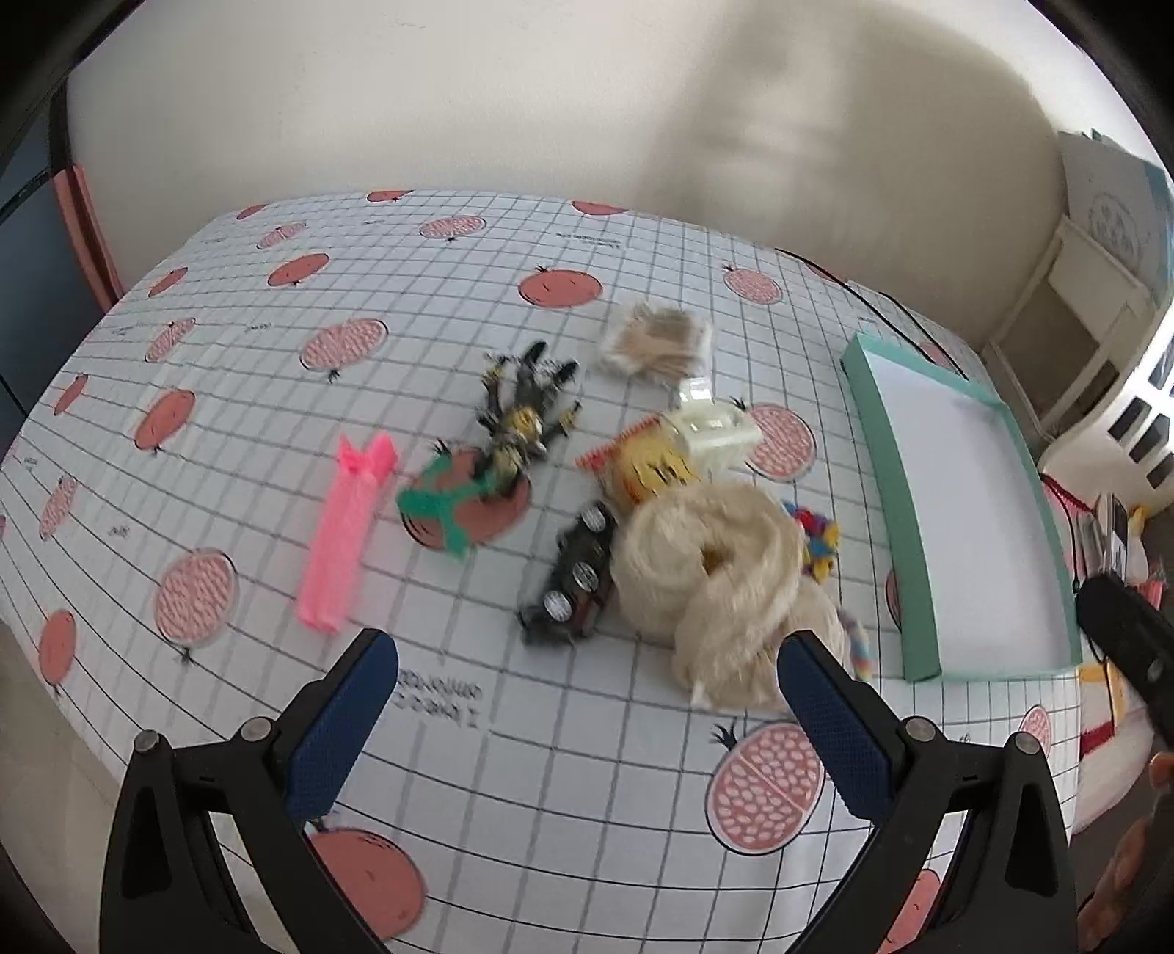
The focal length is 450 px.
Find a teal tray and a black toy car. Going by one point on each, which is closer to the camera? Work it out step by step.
Teal tray: at (899, 529), depth ≈ 24.2 cm
Black toy car: at (577, 580), depth ≈ 19.0 cm
Depths: 19.0 < 24.2
Answer: black toy car
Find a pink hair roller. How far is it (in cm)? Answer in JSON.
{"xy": [343, 536], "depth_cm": 19.4}
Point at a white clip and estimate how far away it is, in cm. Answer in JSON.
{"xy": [716, 434], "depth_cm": 24.6}
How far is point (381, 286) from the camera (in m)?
0.317
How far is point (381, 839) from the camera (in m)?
0.141
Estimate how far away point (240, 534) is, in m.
0.198
